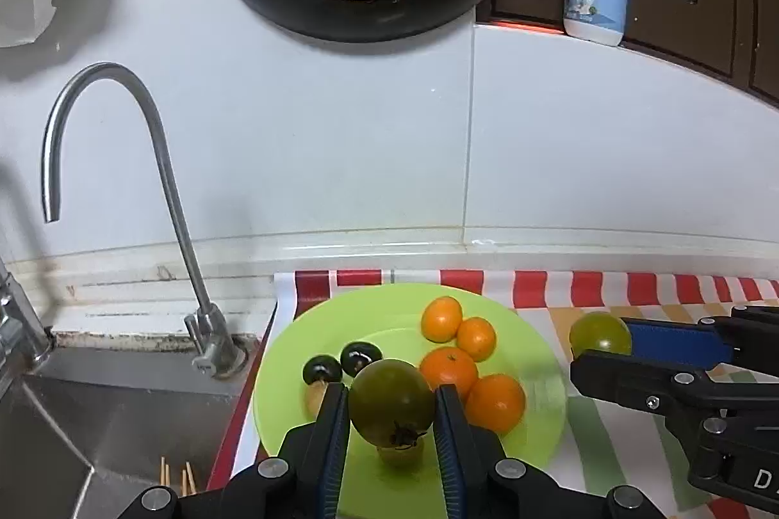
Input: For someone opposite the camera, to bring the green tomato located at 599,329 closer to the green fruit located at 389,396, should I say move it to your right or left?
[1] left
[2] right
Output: 2
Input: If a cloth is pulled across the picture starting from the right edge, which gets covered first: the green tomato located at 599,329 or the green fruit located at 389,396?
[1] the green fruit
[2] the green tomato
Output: 2
